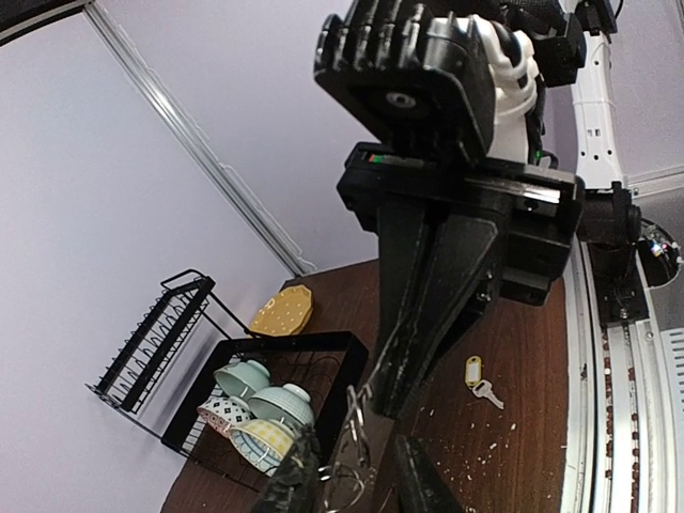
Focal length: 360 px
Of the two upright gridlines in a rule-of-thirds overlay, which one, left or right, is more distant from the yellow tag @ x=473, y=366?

left

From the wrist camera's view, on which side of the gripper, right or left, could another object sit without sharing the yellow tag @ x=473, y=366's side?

left

